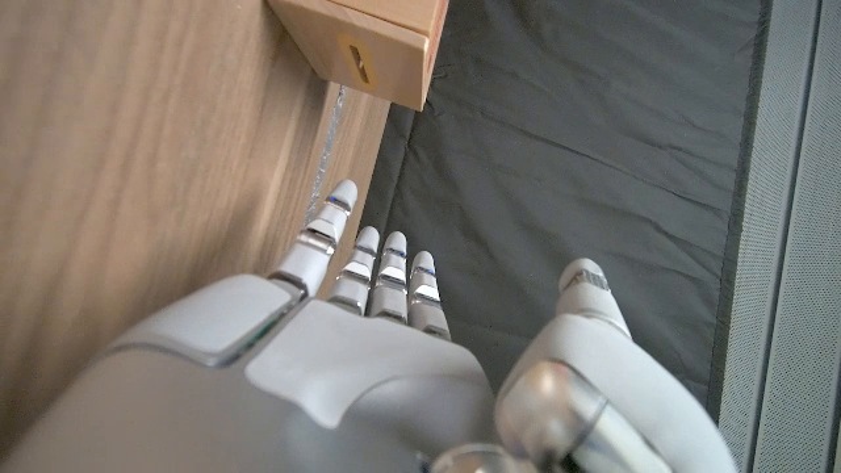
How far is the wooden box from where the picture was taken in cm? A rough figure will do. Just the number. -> 17
